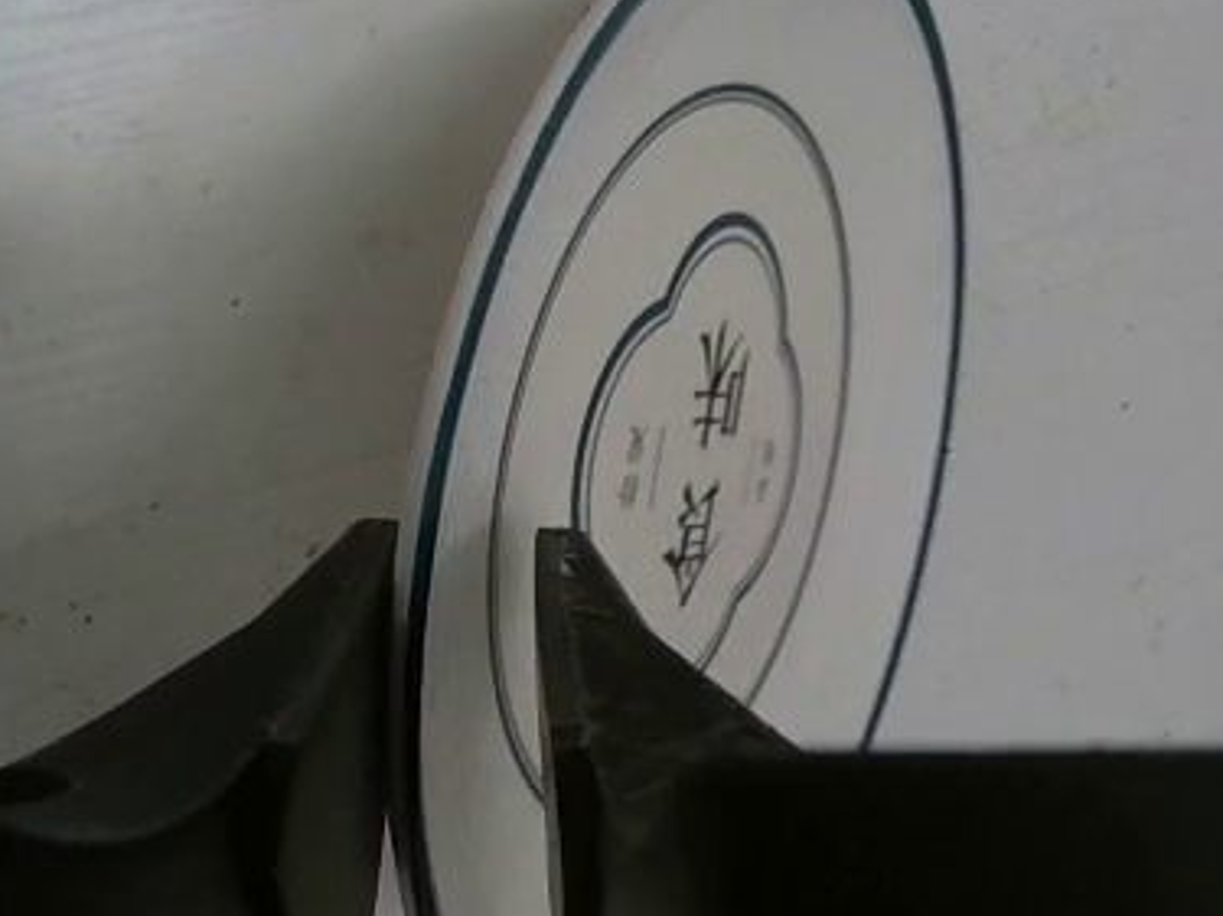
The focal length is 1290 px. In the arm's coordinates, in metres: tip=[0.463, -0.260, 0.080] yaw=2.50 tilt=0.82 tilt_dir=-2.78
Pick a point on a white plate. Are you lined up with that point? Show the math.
White plate: at (702, 350)
Spot straight below the gripper: (414, 521)
Offset right in the image ≈ 0.061 m
Offset up in the image ≈ 0.014 m
Image right, in the arm's axes = (cos(yaw), sin(yaw)) = (cos(2.50), sin(2.50)) = (-0.801, 0.598)
Image up, in the arm's axes = (-sin(yaw), cos(yaw)) = (-0.598, -0.801)
Move = offset right * image right + offset up * image up = 0.061 * (-0.801, 0.598) + 0.014 * (-0.598, -0.801) = (-0.057, 0.025) m
Target = tip + move = (0.463, -0.260) + (-0.057, 0.025) = (0.406, -0.235) m
Distance to move = sqrt((-0.057)^2 + 0.025^2) = 0.062 m
Lined up (within 0.02 m)? 0.062 >= 0.02, so no
